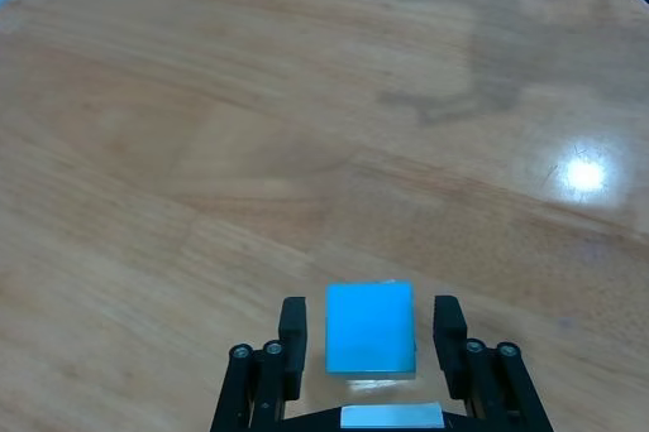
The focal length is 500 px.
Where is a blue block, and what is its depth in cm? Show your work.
Position in the image: (368, 315)
Endpoints: (370, 284), (370, 373)
Size in the image = 373 - 284 = 89 px
Actual size ≈ 2.9 cm
Depth = focal length × actual size / size in the image = 500 × 2.9 / 89 = 16.3 cm
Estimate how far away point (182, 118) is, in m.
0.335
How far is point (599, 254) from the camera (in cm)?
25.7
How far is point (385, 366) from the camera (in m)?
0.158
